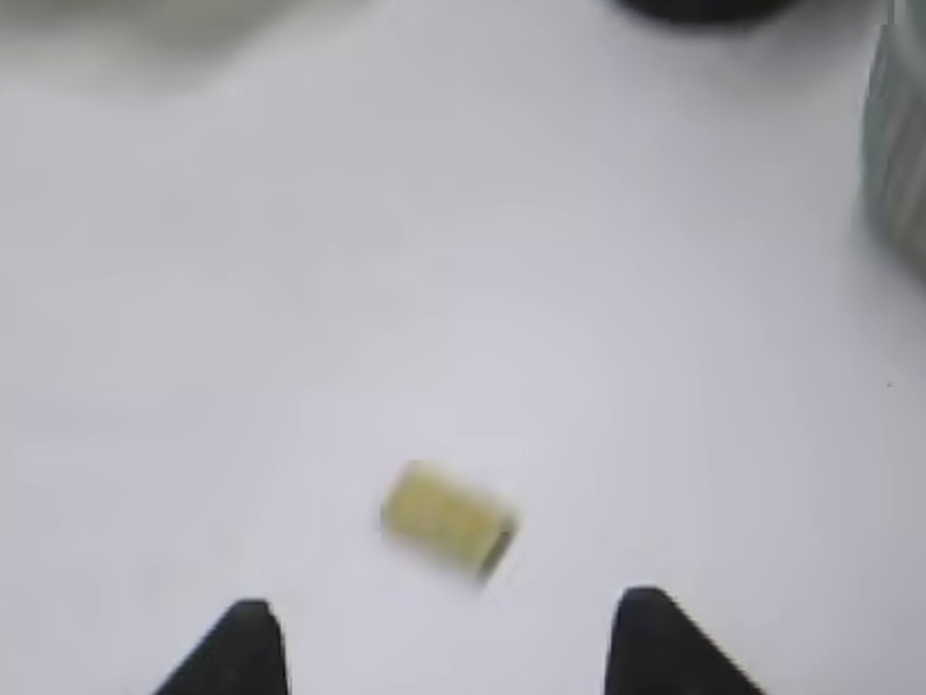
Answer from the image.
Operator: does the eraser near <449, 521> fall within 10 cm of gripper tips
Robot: No
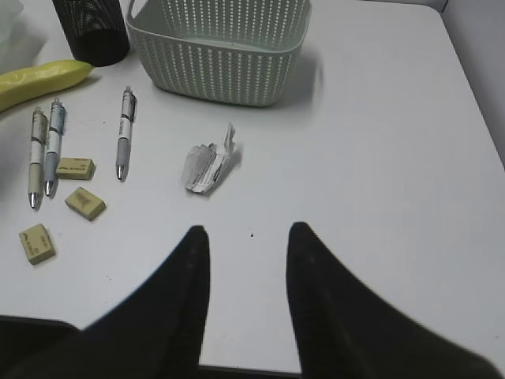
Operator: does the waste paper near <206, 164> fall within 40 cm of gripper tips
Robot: Yes
